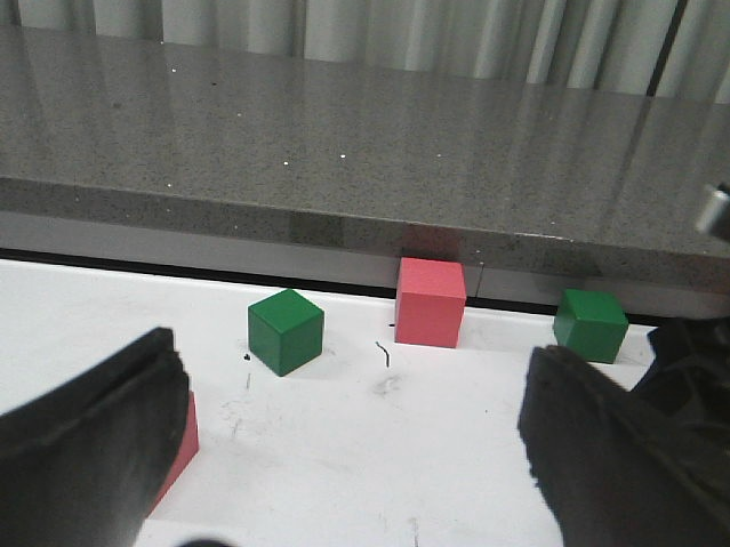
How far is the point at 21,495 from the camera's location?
0.218ft

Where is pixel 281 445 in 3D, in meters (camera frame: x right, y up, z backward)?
(-0.063, -0.129, -0.429)

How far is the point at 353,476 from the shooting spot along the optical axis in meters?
0.412

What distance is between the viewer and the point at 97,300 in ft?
1.813

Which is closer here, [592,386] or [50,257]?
[592,386]

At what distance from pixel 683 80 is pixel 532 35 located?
0.304m

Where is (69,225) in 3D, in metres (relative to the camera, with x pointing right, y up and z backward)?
(-0.303, 0.049, -0.577)

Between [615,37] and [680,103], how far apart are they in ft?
0.566

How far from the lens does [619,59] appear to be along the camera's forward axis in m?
1.049

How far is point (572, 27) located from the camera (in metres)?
1.036

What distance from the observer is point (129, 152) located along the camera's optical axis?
2.039 feet

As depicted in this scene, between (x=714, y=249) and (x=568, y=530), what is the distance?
55.5 centimetres

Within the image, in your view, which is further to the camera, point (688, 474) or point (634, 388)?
point (634, 388)

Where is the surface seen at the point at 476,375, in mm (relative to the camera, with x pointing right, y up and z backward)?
(101, -92, -512)

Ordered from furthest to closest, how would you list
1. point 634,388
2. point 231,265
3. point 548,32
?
point 548,32 > point 231,265 > point 634,388

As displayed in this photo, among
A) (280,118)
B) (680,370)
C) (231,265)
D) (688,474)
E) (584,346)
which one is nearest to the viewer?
(688,474)

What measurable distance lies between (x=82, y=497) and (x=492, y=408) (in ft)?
1.429

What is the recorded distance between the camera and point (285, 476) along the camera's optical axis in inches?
16.04

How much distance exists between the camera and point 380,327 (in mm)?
556

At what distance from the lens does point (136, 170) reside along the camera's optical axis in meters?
0.584

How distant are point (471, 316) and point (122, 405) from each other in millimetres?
519

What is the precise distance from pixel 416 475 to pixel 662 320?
13.43 inches

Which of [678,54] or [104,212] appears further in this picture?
[678,54]
